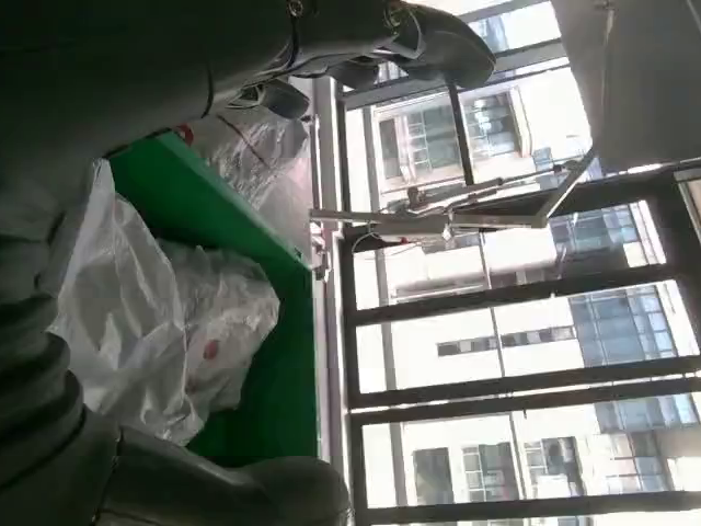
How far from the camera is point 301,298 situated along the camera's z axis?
1.925 feet

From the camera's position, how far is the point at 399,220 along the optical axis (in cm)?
249.1

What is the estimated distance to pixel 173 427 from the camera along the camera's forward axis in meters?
0.342

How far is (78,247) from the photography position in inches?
8.86

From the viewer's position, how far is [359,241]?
10.493ft

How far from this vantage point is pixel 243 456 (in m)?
0.530
